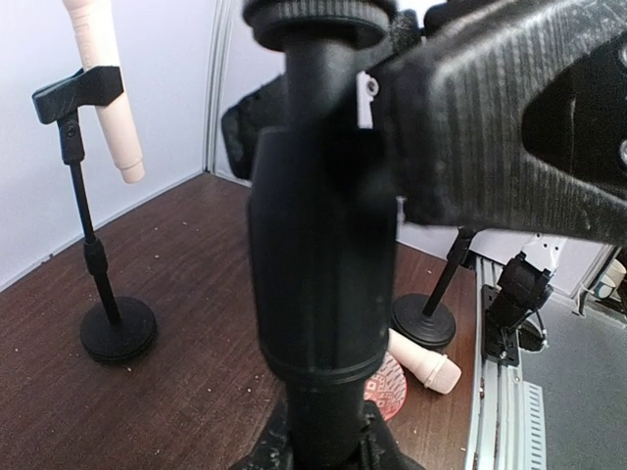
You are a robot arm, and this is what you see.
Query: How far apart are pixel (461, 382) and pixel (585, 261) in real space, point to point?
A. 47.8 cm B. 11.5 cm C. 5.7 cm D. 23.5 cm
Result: A
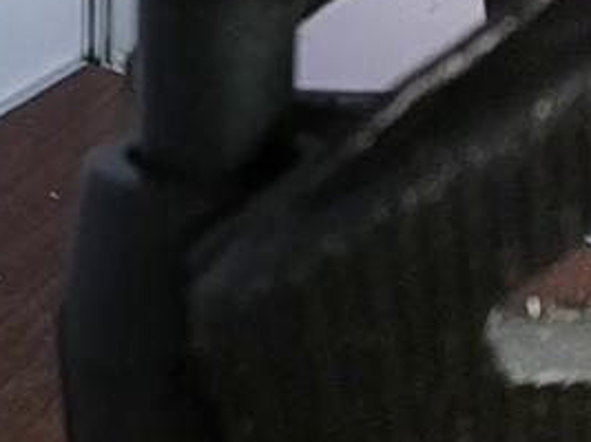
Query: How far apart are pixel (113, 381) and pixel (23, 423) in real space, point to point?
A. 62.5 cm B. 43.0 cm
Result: B
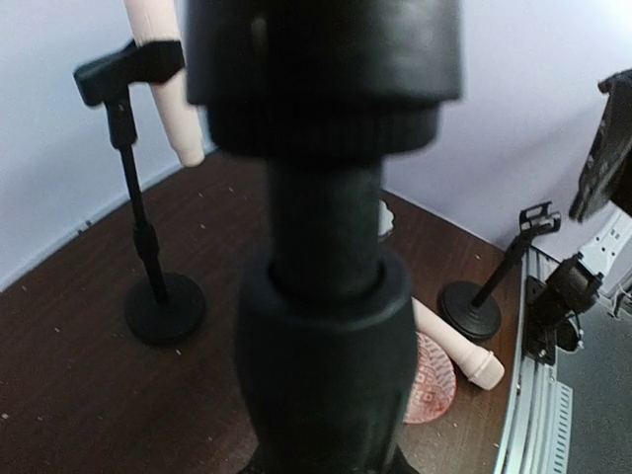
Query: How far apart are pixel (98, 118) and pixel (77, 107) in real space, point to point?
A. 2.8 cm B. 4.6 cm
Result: B
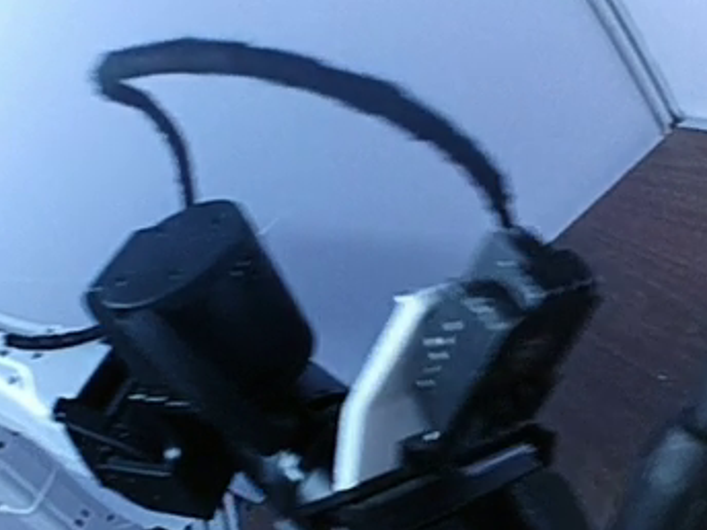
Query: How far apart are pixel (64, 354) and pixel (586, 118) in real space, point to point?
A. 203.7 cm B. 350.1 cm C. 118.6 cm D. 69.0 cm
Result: D
